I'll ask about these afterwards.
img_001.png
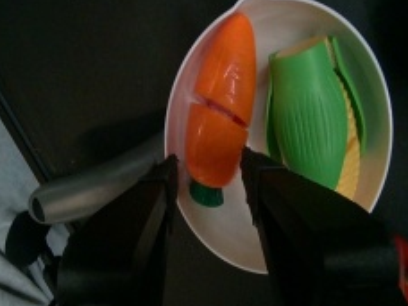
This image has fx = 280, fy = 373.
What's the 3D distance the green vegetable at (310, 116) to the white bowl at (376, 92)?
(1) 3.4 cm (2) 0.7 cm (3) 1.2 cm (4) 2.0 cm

1

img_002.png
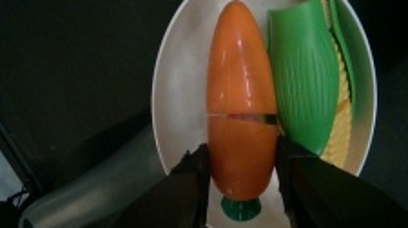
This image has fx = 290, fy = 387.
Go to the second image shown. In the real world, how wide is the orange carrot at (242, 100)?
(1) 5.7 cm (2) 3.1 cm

2

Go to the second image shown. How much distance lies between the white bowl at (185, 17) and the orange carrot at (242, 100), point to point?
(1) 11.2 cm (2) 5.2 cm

2

